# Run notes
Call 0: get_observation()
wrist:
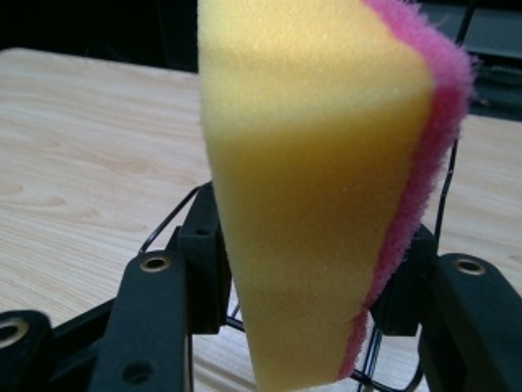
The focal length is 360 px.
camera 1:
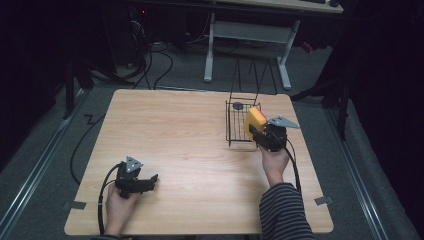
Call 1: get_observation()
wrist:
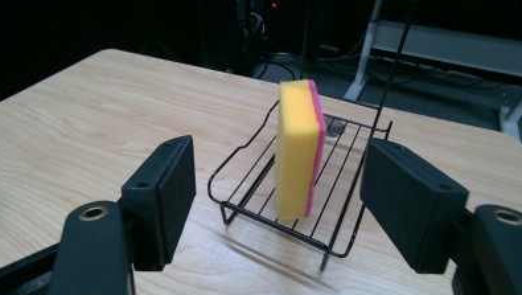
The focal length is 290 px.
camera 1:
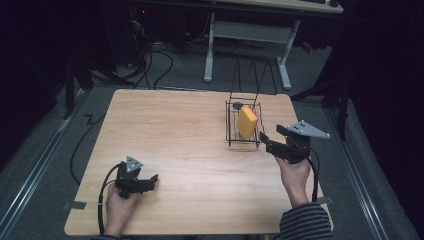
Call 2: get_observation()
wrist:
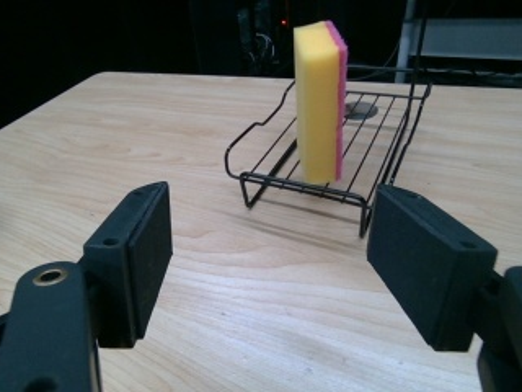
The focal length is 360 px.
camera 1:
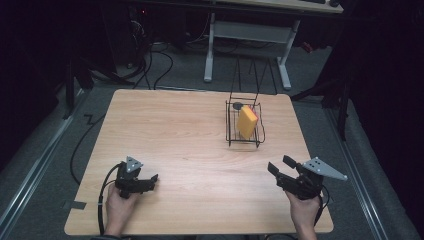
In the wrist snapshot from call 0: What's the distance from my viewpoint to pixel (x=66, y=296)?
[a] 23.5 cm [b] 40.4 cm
a
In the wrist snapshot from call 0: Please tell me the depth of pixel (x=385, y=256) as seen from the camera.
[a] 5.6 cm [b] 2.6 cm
a
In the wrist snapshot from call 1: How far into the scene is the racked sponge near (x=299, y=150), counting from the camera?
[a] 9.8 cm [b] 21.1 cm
b
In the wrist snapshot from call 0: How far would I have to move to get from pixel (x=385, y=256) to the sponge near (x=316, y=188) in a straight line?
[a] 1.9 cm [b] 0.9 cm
a
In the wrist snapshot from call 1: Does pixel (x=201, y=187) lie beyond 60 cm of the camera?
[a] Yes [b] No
b
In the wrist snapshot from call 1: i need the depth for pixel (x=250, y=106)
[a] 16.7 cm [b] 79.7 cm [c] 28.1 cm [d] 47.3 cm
d
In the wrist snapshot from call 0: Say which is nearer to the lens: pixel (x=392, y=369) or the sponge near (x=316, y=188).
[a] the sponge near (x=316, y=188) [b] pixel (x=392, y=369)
a
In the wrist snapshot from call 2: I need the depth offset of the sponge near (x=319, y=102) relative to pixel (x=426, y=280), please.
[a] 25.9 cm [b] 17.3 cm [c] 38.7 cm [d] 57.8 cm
b
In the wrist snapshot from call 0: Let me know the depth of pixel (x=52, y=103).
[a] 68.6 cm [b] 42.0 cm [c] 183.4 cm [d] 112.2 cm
b
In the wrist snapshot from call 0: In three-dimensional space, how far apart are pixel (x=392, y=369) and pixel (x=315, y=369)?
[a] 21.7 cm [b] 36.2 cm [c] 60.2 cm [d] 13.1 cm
d
